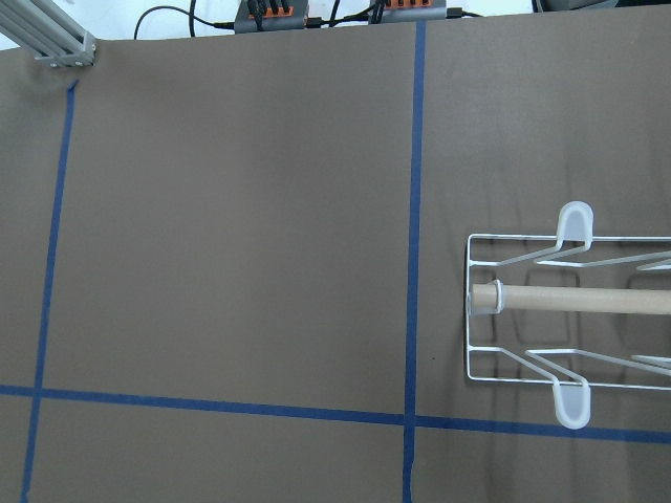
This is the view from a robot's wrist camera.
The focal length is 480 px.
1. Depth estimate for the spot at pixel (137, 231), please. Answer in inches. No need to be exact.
roughly 21 inches
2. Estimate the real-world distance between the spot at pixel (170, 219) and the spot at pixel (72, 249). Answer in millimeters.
roughly 118 millimeters
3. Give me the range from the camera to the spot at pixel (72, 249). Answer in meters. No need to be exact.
roughly 0.53 meters
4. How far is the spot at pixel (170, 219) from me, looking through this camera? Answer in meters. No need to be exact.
roughly 0.52 meters
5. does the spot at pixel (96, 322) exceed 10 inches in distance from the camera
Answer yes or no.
yes
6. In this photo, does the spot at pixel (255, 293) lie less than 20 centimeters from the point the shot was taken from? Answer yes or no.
no
